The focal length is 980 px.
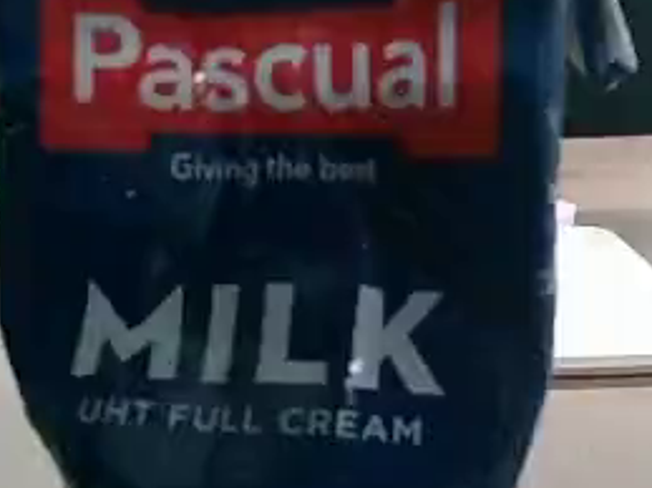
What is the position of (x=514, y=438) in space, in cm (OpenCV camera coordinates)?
(1.8, 1.8, 9.0)

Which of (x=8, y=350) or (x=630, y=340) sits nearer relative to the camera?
(x=8, y=350)

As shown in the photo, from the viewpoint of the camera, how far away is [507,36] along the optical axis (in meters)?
0.089

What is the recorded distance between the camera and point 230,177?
0.094m

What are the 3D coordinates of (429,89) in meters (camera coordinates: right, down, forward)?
(0.009, -0.014, 0.090)

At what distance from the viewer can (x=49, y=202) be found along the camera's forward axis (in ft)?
0.318

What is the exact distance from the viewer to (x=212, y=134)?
9.5 centimetres

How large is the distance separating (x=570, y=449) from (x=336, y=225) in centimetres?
35.8

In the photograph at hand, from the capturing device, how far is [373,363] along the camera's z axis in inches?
3.55

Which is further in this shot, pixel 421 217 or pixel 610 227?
pixel 610 227

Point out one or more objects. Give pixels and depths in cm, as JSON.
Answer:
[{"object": "blue-and-white Pascual milk carton", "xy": [280, 272], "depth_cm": 9.2}]

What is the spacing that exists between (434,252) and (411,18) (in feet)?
0.070

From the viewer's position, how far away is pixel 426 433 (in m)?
0.090

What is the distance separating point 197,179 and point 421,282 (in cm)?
2.4

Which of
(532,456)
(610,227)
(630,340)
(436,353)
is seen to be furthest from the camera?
(610,227)

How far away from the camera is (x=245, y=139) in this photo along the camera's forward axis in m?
0.094

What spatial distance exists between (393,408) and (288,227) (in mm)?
20

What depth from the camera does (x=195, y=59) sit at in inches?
3.72
